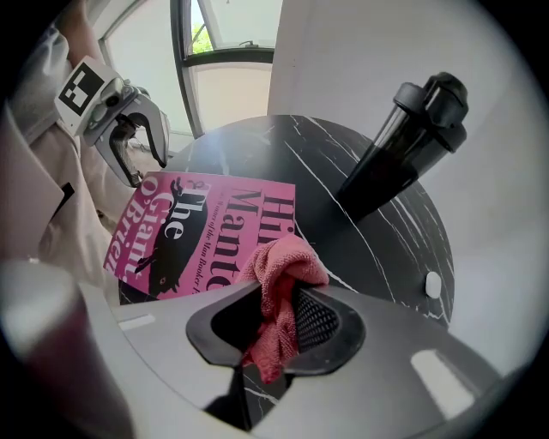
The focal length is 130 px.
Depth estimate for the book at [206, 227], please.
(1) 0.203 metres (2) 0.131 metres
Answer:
(2) 0.131 metres
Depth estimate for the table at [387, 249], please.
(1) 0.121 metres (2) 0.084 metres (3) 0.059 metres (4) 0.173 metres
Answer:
(4) 0.173 metres
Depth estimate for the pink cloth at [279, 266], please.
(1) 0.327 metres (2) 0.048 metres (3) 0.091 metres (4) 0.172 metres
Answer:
(3) 0.091 metres
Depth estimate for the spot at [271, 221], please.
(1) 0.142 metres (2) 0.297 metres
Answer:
(1) 0.142 metres
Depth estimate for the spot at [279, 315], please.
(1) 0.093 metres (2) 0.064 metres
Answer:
(1) 0.093 metres
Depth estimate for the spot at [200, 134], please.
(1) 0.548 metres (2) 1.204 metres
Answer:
(2) 1.204 metres
